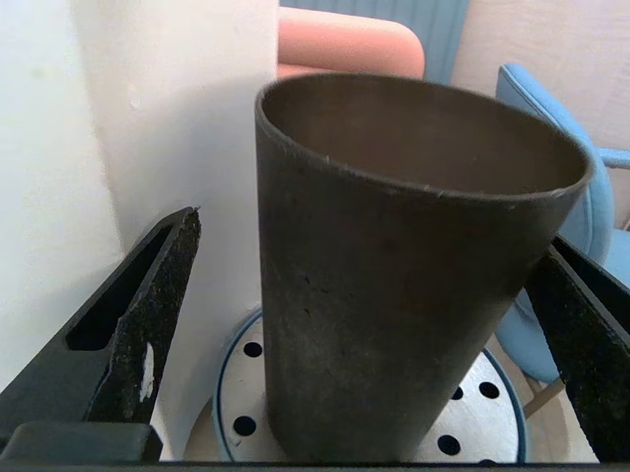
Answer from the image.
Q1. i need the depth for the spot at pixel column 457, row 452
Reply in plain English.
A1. It's about 16.2 centimeters away.

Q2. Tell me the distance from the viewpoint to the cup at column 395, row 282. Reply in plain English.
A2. Roughly 8.9 centimeters from the viewpoint.

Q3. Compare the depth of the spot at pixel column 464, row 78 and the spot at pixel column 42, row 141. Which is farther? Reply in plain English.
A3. The spot at pixel column 464, row 78 is the farther one.

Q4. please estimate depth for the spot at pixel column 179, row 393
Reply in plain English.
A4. I'd say 16.9 centimeters.

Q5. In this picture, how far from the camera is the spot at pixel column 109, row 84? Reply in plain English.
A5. Estimated at 10.0 centimeters.

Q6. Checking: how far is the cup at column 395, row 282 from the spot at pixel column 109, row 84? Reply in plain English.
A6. That's roughly 7.9 centimeters.

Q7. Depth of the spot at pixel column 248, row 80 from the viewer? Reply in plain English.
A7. It's 14.9 centimeters away.

